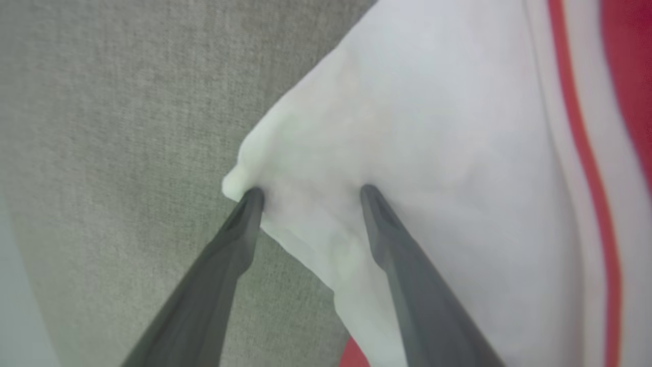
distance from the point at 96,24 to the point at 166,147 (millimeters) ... 47
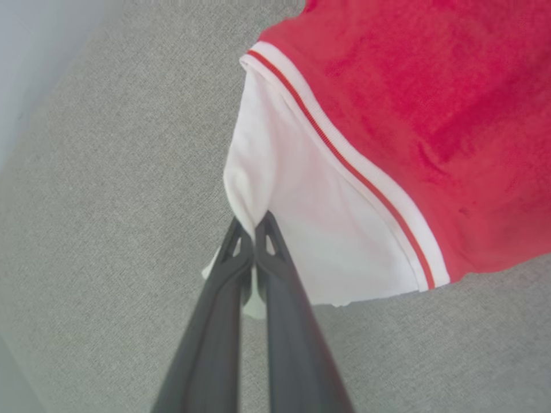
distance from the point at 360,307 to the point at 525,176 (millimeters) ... 117
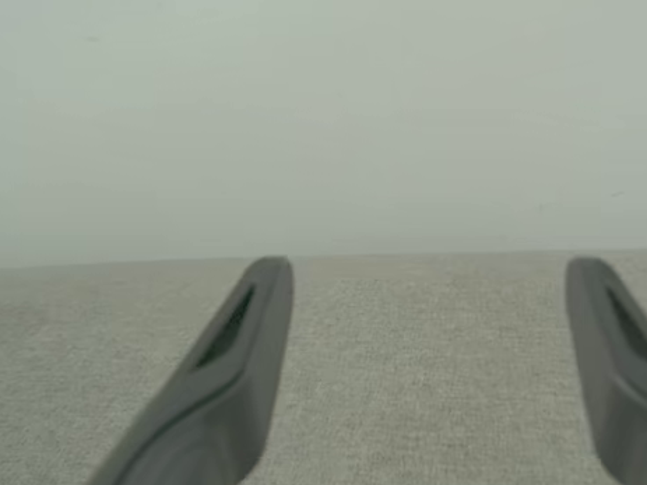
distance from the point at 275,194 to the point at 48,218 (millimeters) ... 262
